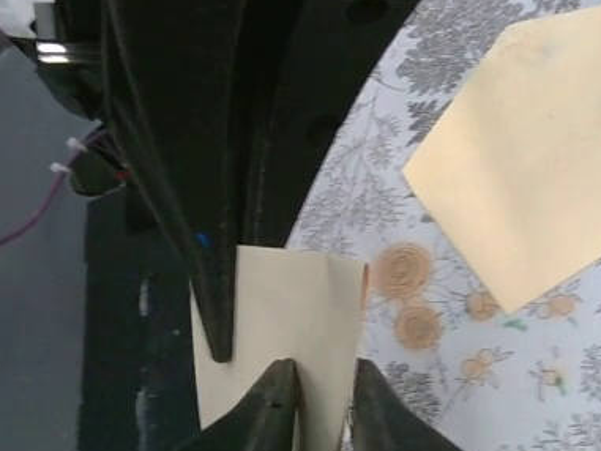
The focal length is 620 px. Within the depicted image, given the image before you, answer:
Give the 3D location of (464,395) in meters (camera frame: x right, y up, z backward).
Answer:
(0.090, -0.093, -0.330)

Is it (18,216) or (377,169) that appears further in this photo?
(18,216)

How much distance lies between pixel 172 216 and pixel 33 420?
355 mm

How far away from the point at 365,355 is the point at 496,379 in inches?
3.11

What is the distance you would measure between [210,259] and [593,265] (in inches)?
10.34

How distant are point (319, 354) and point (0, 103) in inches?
26.89

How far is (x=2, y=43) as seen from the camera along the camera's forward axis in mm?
770

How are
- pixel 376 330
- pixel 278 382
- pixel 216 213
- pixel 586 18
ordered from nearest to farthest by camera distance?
pixel 278 382
pixel 216 213
pixel 376 330
pixel 586 18

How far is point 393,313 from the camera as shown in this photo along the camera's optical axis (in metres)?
0.374

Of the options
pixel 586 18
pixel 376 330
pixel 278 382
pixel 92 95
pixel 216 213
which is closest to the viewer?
pixel 278 382

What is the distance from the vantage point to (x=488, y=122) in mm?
416

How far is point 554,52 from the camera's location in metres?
0.427

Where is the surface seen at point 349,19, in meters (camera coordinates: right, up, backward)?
(0.009, 0.037, -0.116)

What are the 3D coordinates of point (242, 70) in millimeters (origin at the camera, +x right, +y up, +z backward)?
(-12, 32, -134)

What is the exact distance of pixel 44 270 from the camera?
20.89 inches

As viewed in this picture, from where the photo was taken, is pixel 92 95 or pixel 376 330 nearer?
pixel 376 330

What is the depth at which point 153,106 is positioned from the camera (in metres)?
0.126

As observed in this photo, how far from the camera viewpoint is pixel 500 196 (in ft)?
1.267

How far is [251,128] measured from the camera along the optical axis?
0.141 metres

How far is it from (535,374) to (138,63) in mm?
278

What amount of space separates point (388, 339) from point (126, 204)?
0.883ft

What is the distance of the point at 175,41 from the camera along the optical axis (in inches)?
4.44

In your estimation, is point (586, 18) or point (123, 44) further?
point (586, 18)
